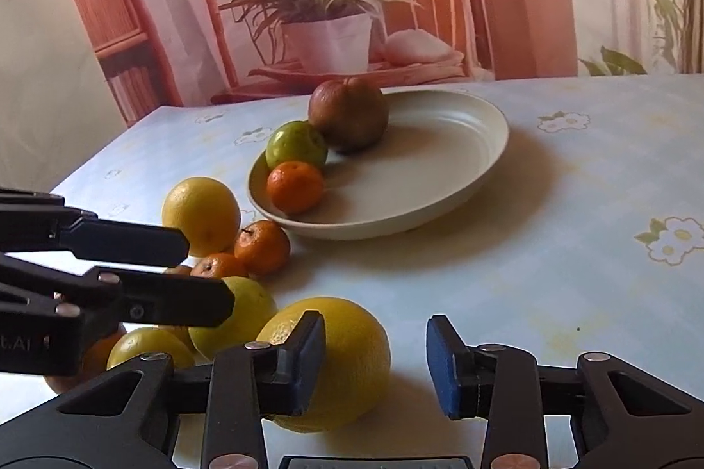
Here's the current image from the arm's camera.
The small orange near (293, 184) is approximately 4.0 centimeters in width.
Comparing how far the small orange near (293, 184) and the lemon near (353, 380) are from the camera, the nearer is the lemon.
